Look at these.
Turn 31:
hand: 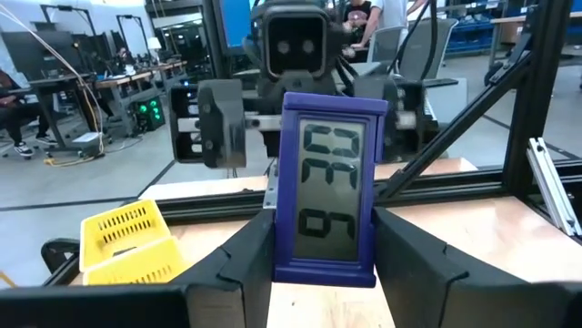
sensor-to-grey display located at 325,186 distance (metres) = 0.09
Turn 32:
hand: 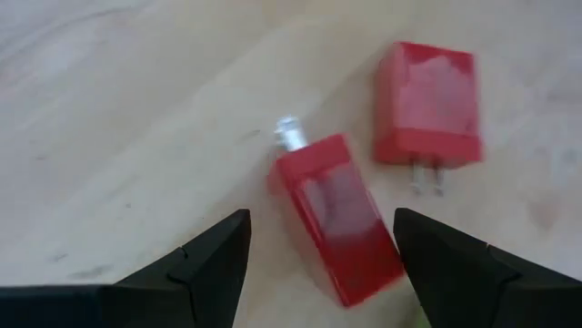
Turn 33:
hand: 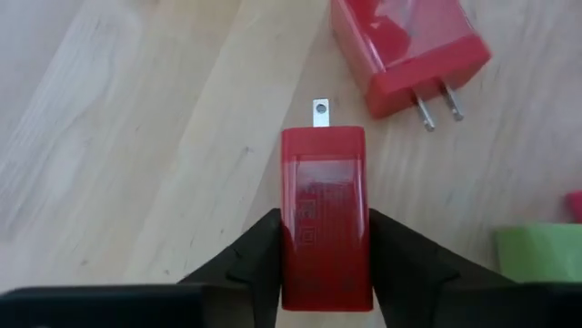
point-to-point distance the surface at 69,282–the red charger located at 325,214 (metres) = 0.13
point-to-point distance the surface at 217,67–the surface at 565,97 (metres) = 0.16
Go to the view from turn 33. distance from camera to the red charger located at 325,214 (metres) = 0.09
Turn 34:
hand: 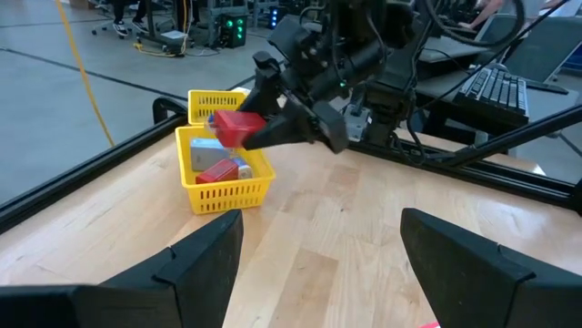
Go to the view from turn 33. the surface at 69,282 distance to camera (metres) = 0.14
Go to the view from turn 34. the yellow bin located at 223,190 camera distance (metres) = 0.36
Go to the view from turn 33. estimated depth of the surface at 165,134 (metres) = 0.15
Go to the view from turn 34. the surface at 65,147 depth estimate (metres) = 1.90
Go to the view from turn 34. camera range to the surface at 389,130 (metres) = 0.56
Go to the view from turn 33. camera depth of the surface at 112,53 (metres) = 0.16
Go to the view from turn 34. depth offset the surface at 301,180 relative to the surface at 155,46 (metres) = -3.72
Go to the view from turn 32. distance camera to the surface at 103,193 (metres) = 0.13
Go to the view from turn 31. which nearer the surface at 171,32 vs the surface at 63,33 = surface at 63,33
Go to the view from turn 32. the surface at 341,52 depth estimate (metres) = 0.16
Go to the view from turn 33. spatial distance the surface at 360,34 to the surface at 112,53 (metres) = 0.13
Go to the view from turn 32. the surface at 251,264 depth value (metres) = 0.13
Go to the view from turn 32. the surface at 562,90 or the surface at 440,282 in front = surface at 440,282
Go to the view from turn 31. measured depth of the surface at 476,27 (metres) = 5.03
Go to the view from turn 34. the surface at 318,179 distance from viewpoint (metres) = 0.48
